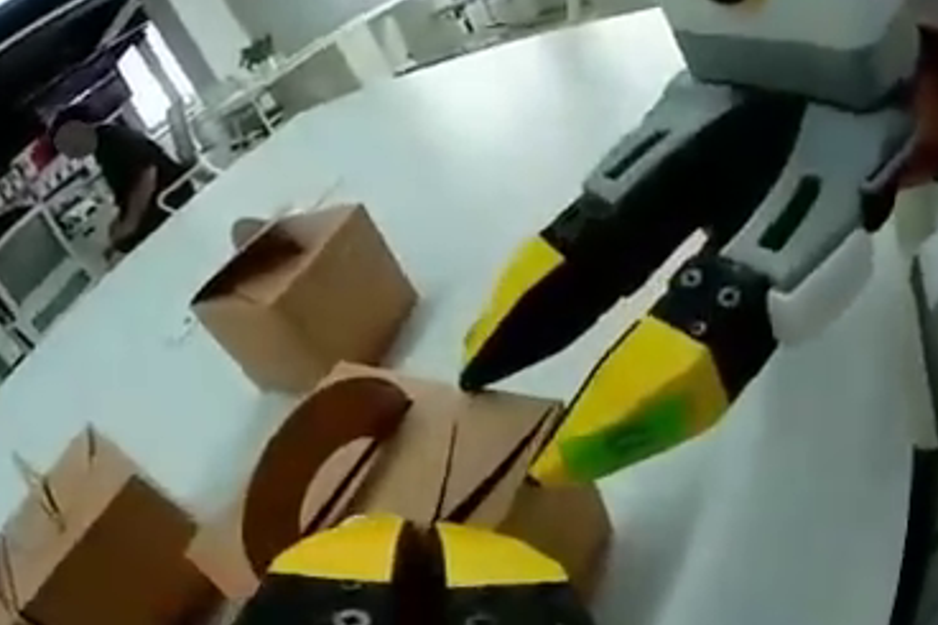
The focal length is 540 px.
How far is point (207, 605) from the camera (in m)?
0.23
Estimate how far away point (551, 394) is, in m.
0.25
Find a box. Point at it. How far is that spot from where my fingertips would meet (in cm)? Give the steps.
Where the fingertips would meet: pixel (393, 484), depth ≈ 12.4 cm
Box: pixel (309, 294), depth ≈ 29.5 cm
Forward = object depth - fingertip depth = 29.5 - 12.4 = 17.1 cm
Right of the fingertips ≈ -5.0 cm
Down from the fingertips ≈ -4.1 cm
Straight-line distance = √(forward² + right² + down²) = √(17.1² + (-5.0)² + (-4.1)²) = 18.3 cm
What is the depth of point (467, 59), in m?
0.93
